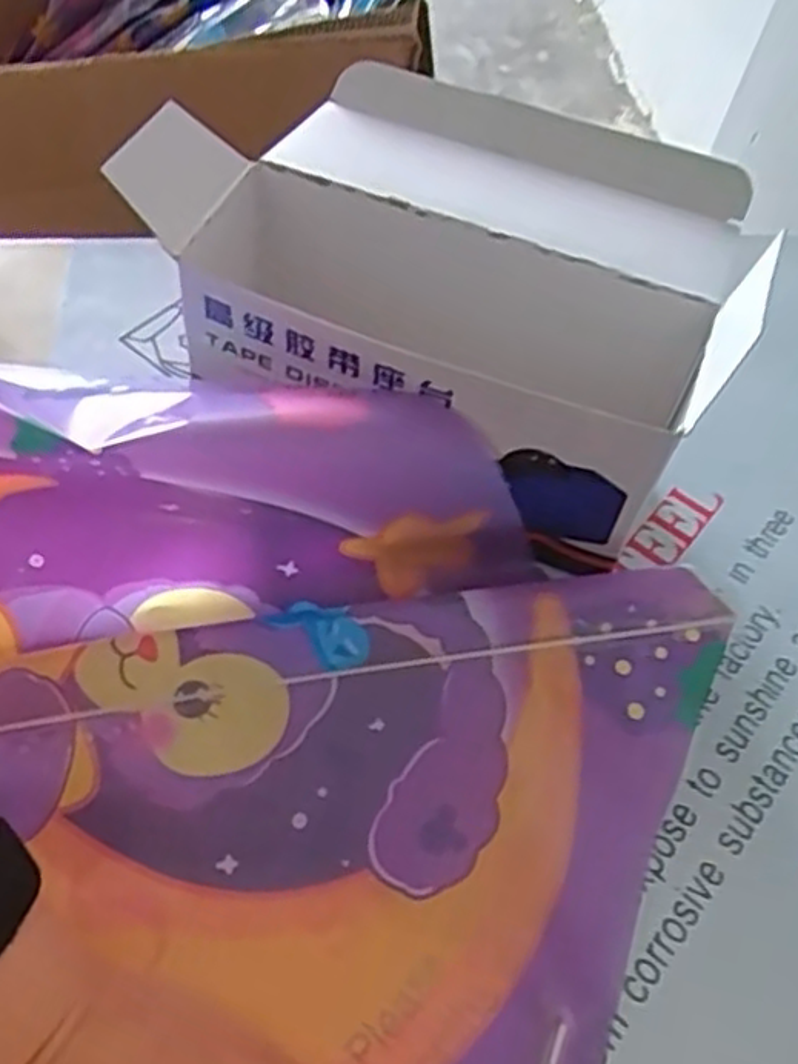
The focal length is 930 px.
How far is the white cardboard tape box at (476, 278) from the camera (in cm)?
44.0
